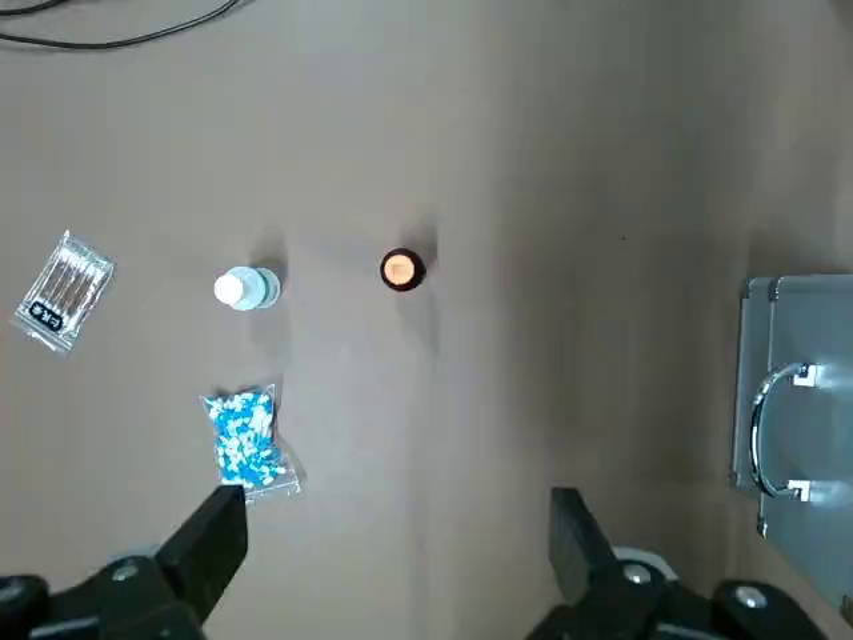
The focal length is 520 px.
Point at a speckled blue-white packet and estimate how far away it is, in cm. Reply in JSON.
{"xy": [253, 460], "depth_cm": 62.1}
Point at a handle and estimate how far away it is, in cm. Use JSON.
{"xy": [801, 372], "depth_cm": 42.2}
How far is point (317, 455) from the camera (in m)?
0.625
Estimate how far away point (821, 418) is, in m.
0.408
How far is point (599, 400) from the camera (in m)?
0.610
